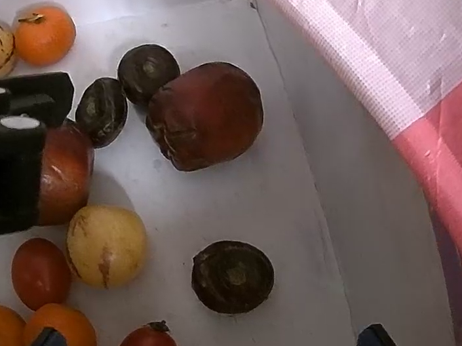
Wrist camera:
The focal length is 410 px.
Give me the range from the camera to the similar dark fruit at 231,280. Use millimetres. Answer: Approx. 200 millimetres.
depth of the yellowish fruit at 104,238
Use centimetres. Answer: Approx. 18.7 centimetres.
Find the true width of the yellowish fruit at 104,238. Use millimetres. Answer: Approx. 39 millimetres.
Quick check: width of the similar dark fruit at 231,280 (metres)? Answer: Approx. 0.042 metres.
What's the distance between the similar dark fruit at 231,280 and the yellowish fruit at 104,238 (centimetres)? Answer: Approx. 6.5 centimetres.
